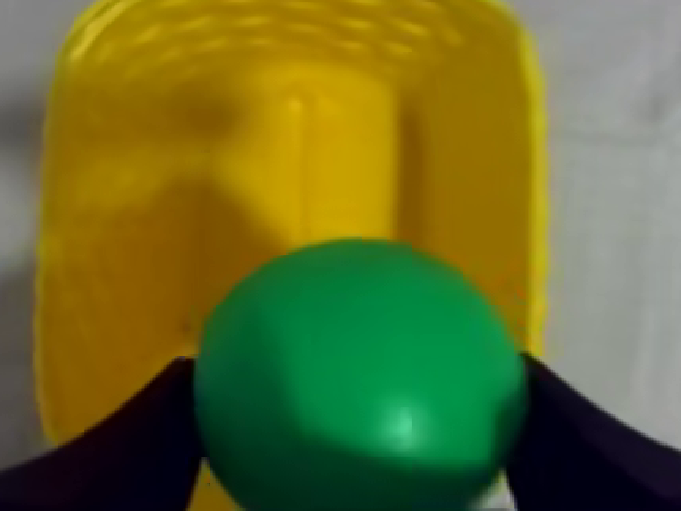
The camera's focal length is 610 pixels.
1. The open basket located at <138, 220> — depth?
That's 29.3 centimeters.
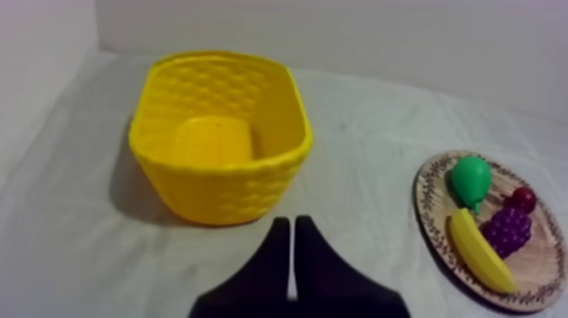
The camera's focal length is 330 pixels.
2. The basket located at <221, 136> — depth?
That's 48.6 centimeters.
